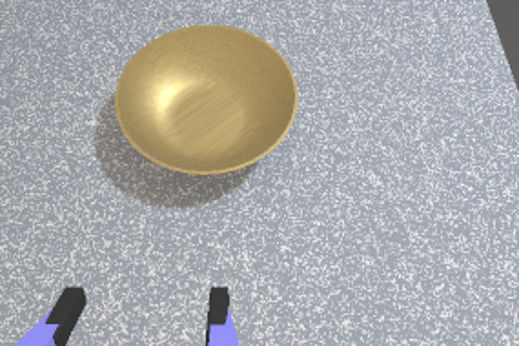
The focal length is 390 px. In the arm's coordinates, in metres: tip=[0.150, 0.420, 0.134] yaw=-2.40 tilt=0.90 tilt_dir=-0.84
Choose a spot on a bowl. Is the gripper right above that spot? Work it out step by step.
Bowl: pixel (206, 99)
Where the gripper would land if lowered vertically: (199, 337)
Offset right in the image ≈ -0.001 m
Offset up in the image ≈ 0.225 m
Image right, in the arm's axes = (cos(yaw), sin(yaw)) = (cos(-2.40), sin(-2.40)) = (-0.737, -0.675)
Image up, in the arm's axes = (-sin(yaw), cos(yaw)) = (0.675, -0.737)
Move = offset right × image right + offset up × image up = -0.001 × (-0.737, -0.675) + 0.225 × (0.675, -0.737) = (0.153, -0.165) m
New position = tip + move = (0.150, 0.420) + (0.153, -0.165) = (0.303, 0.255) m
Distance to move = √(0.153² + (-0.165)²) = 0.225 m
Lined up (within 0.02 m)? 0.225 ≥ 0.02, so no
